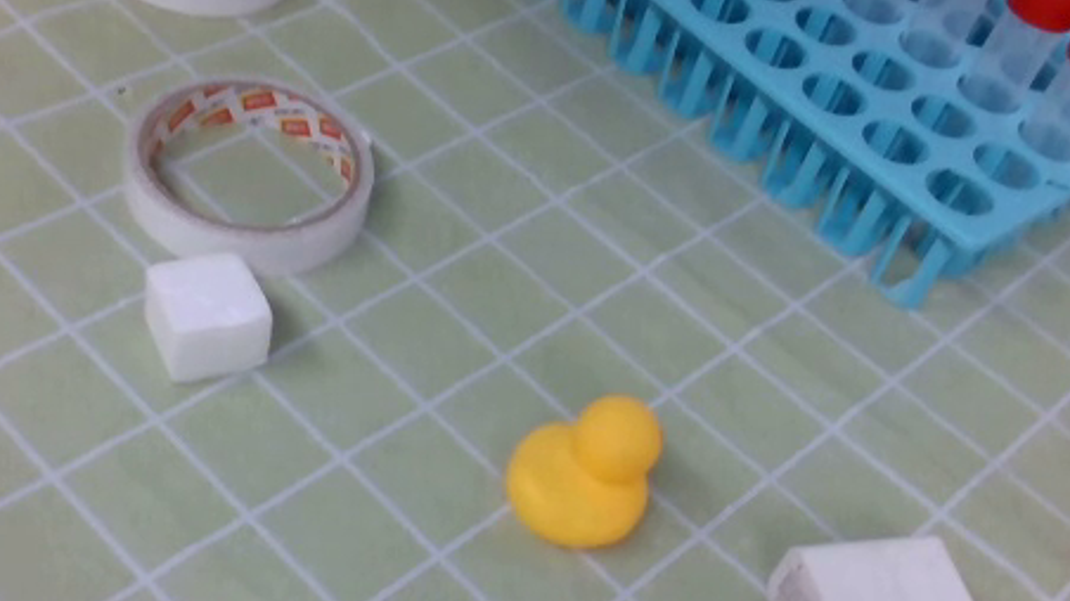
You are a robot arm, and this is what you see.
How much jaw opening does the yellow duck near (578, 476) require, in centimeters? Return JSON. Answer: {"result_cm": 5.1}
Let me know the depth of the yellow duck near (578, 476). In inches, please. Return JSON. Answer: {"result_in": 18.1}
